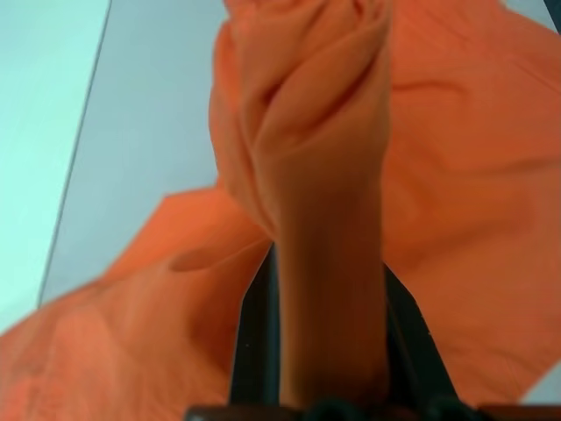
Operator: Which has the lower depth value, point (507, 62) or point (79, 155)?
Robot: point (507, 62)
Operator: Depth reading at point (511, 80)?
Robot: 202 mm
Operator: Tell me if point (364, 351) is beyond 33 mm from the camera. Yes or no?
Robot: yes
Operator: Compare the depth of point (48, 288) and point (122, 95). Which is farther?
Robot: point (122, 95)
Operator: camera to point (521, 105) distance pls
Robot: 198 mm
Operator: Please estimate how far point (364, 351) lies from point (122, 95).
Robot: 296 mm
